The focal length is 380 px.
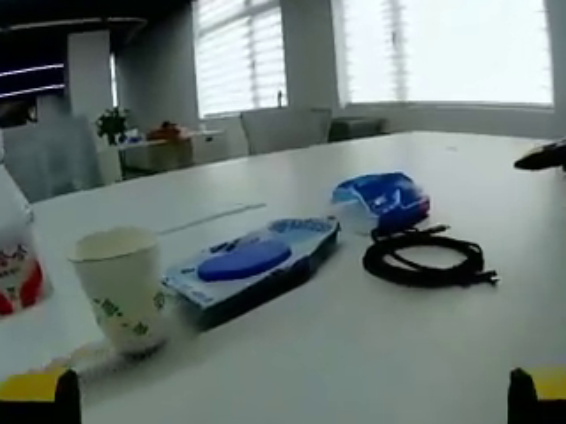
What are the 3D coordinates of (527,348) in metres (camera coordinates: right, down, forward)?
(0.171, 0.099, 0.211)

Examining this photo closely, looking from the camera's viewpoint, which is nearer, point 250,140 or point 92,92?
point 250,140

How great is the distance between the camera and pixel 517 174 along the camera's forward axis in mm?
747

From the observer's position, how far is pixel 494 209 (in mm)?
518

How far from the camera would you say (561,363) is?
18.5cm

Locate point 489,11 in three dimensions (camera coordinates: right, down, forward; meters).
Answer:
(1.334, -1.310, 1.917)

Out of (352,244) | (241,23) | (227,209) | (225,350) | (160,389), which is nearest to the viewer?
(160,389)

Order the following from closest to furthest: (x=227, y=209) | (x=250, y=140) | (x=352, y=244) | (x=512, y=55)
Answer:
(x=352, y=244) → (x=227, y=209) → (x=250, y=140) → (x=512, y=55)

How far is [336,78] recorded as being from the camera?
2977 mm

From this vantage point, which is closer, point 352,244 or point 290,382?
point 290,382

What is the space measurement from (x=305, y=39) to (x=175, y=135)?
1.536 m

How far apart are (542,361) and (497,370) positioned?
0.117ft

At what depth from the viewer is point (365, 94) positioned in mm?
2893

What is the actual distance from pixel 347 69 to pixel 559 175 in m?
2.526

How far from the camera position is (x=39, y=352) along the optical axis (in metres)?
0.215

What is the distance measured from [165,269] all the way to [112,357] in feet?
0.541

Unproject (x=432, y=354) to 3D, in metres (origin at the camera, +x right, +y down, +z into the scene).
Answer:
(0.102, 0.099, 0.230)

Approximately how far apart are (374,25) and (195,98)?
2.897m

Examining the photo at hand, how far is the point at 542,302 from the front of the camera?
0.259 metres

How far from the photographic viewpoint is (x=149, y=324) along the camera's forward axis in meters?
0.254

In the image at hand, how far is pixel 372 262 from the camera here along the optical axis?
37.2cm

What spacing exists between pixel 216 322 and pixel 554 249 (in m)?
0.376

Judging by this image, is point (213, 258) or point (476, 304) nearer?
point (476, 304)
